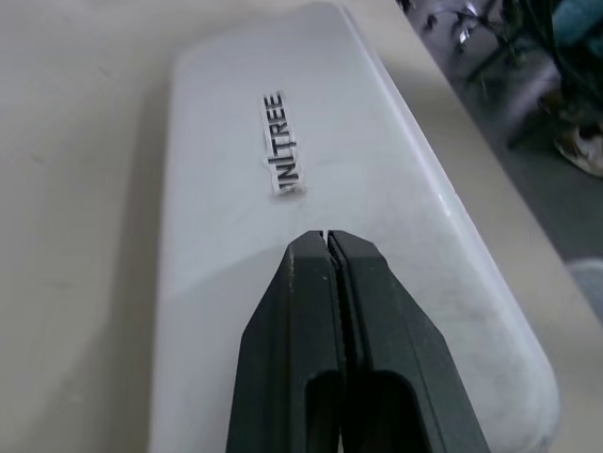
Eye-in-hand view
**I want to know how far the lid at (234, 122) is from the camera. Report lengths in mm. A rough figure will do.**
142 mm

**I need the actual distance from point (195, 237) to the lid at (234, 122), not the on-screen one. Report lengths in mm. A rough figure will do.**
45 mm

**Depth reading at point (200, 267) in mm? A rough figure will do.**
113 mm

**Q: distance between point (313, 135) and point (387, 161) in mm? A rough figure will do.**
26 mm

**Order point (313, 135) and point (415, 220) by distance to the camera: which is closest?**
point (415, 220)

